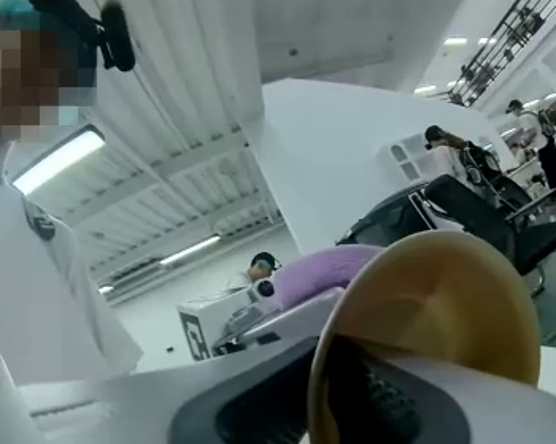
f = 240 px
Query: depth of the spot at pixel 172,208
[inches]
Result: About 142 inches
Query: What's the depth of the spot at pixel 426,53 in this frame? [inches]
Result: About 203 inches
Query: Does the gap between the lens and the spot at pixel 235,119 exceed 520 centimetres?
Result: Nope
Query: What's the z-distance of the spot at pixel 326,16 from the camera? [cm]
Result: About 413 centimetres
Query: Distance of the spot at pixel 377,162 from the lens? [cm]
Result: About 277 centimetres
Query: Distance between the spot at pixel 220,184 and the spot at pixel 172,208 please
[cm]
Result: About 82 centimetres
